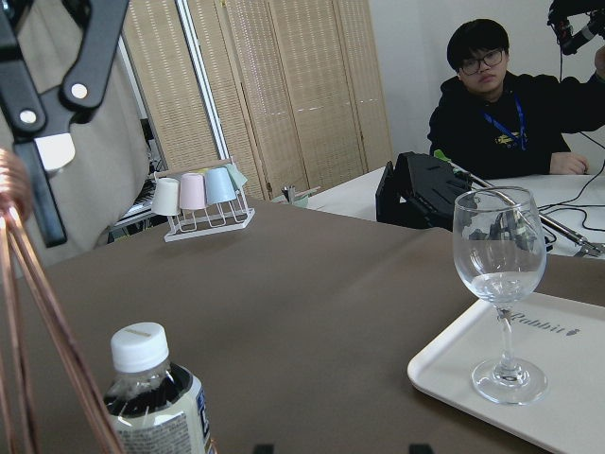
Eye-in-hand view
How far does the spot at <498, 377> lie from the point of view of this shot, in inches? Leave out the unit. 17.3
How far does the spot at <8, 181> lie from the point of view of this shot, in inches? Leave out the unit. 4.5
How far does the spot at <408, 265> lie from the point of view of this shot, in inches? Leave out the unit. 28.7
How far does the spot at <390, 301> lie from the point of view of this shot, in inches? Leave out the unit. 25.0
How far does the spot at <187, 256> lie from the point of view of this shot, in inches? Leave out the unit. 40.2
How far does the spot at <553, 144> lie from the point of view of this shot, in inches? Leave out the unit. 59.8
